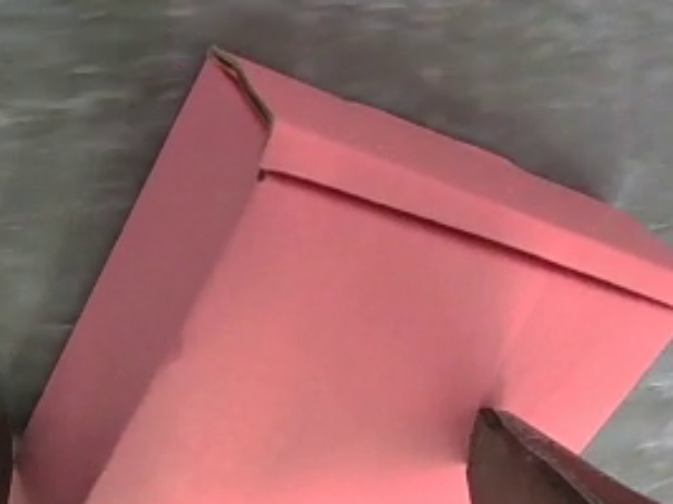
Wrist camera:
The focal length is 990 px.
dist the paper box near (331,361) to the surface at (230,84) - 38 millimetres
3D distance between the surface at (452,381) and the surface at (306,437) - 23 millimetres
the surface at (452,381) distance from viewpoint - 142 millimetres
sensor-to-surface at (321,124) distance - 117 millimetres
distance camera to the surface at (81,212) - 132 millimetres
